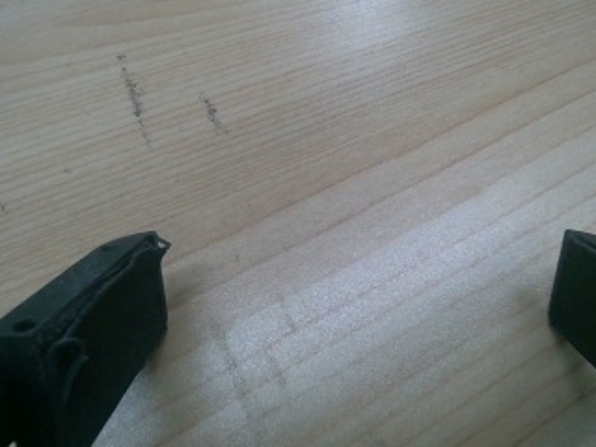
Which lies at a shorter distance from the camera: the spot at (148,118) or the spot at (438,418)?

The spot at (438,418) is in front.

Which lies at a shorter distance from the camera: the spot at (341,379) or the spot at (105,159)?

The spot at (341,379) is in front.

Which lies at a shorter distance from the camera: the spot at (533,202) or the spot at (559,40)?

The spot at (533,202) is in front.

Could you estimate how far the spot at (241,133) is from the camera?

Roughly 12.4 cm.

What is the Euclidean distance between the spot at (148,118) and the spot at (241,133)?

About 3.0 cm.

